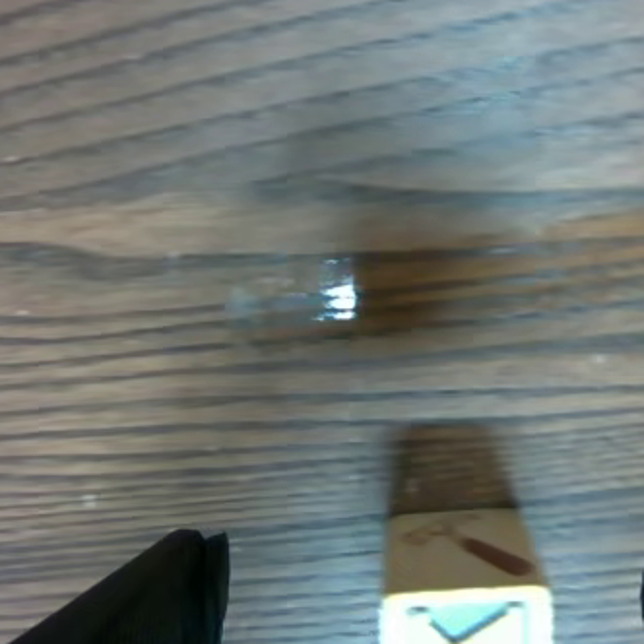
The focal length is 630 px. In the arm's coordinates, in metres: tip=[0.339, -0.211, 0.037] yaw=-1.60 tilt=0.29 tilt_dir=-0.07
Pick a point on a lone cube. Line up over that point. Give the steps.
Lone cube: pixel (464, 559)
Going straight down, the gripper lands at: (406, 465)
Offset right in the image ≈ 0.010 m
Offset up in the image ≈ -0.012 m
Image right, in the arm's axes = (cos(yaw), sin(yaw)) = (cos(-1.60), sin(-1.60)) = (-0.029, -1.000)
Image up, in the arm's axes = (-sin(yaw), cos(yaw)) = (1.000, -0.029)
Move = offset right · image right + offset up · image up = 0.010 · (-0.029, -1.000) + (-0.012) · (1.000, -0.029) = (-0.012, -0.010) m
New position = tip + move = (0.339, -0.211) + (-0.012, -0.010) = (0.327, -0.221) m
Distance to move = √((-0.012)² + (-0.010)²) = 0.016 m
Lined up to begin with (within 0.02 m)? 0.016 < 0.02, so yes
